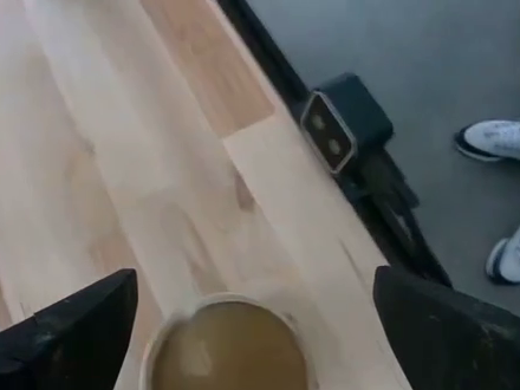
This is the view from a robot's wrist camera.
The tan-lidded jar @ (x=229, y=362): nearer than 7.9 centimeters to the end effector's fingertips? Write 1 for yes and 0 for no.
1
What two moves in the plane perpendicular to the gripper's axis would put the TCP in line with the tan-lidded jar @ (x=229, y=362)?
0.6 centimeters to the left, 3.3 centimeters down
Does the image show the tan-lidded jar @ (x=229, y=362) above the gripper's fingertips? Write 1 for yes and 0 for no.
0
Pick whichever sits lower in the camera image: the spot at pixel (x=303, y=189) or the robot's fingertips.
the robot's fingertips
